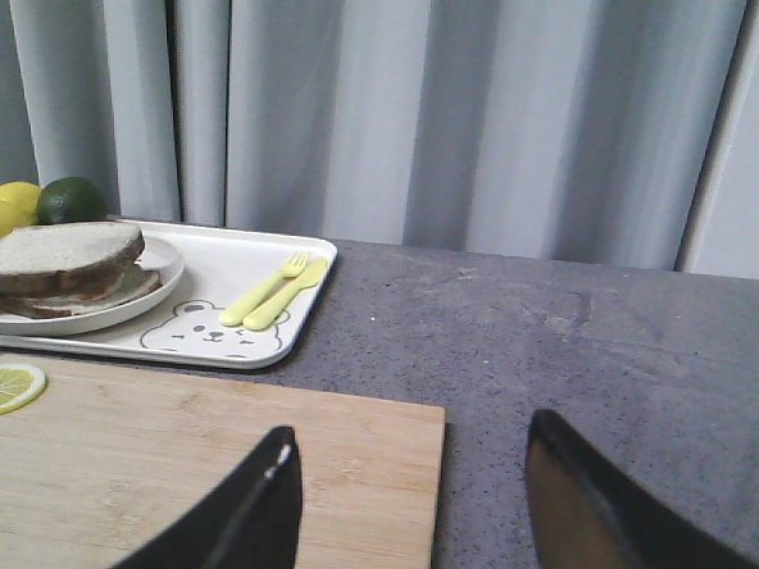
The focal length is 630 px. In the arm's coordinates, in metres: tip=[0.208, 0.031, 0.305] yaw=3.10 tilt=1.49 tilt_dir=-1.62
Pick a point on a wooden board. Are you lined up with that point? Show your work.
Wooden board: pixel (116, 451)
Where the gripper would land if it went straight down: below the image
Error right in the image ≈ -0.174 m
Error up in the image ≈ 0.211 m
Image right, in the arm's axes = (cos(yaw), sin(yaw)) = (cos(3.10), sin(3.10)) = (-0.999, 0.042)
Image up, in the arm's axes = (-sin(yaw), cos(yaw)) = (-0.042, -0.999)
Move = error right * image right + error up * image up = -0.174 * (-0.999, 0.042) + 0.211 * (-0.042, -0.999) = (0.165, -0.218) m
Goal = tip + move = (0.208, 0.031) + (0.165, -0.218) = (0.373, -0.187) m
Distance to move = sqrt(0.165^2 + (-0.218)^2) = 0.273 m
Lined up (within 0.02 m)? 0.273 >= 0.02, so no
